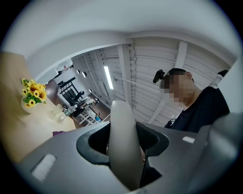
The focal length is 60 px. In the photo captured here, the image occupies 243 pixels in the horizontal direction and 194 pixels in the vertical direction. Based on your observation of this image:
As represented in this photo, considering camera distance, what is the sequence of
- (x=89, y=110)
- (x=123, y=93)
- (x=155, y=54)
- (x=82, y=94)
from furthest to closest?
(x=123, y=93) > (x=89, y=110) > (x=82, y=94) > (x=155, y=54)

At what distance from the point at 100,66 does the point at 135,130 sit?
13.385 ft

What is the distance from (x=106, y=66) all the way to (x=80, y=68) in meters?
4.448

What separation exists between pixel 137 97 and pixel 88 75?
512.2cm

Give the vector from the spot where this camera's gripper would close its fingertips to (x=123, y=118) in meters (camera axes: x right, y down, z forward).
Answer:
(-0.006, -0.013, -0.013)

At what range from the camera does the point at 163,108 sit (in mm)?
2205

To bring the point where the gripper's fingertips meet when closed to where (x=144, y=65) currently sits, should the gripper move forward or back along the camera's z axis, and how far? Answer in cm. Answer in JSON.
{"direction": "forward", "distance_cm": 166.0}

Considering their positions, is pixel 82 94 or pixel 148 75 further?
pixel 82 94

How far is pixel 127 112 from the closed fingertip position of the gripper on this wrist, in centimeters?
2.2

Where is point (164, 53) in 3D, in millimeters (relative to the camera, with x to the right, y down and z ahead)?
(1157, -1129, 1134)

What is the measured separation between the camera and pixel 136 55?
5.632ft

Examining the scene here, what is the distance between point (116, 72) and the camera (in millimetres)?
2908

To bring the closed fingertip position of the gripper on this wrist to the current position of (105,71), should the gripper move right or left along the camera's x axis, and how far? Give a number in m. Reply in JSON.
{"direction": "left", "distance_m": 0.753}

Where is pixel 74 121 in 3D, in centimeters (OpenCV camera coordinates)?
(-242.2, 132.8, 227.6)

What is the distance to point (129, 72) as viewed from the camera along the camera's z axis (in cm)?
225.2

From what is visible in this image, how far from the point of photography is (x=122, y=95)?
390.1cm

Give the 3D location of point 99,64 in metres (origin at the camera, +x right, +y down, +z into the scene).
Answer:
(-1.471, -2.011, 3.271)

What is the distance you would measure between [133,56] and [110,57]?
130.5cm

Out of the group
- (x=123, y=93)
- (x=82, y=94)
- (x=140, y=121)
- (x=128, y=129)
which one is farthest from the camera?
(x=140, y=121)

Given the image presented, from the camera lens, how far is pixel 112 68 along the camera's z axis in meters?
2.947

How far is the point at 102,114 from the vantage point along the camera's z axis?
529.5cm

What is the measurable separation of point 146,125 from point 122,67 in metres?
2.216

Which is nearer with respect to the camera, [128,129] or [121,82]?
[128,129]

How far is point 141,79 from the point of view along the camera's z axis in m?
2.191

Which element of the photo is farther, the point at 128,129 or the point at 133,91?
the point at 133,91

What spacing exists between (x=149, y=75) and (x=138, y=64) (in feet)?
1.861

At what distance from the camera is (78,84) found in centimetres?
493.2
